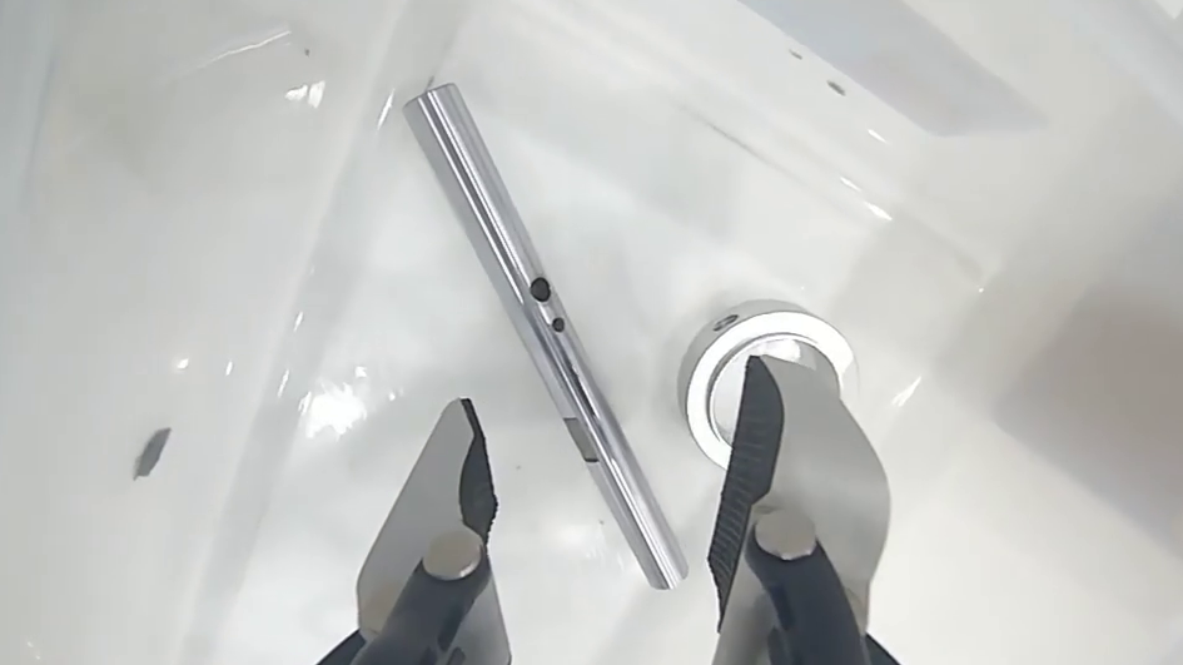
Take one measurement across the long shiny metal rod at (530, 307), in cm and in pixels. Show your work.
Physical size ≈ 16.6 cm
Edges: (426, 90), (667, 589)
Size in pixels = √((667 - 426)² + (589 - 90)²) = 554 px
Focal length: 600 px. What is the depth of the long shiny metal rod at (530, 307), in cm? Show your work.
Depth = focal length × physical size / size in pixels = 600 × 16.6 / 554 = 18.0 cm
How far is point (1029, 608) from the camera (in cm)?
23.2
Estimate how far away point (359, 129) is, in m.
0.15
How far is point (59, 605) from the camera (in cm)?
18.8
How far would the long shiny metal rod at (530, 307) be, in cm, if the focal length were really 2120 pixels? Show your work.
Depth = focal length × physical size / size in pixels = 2120 × 16.6 / 554 = 63.5 cm
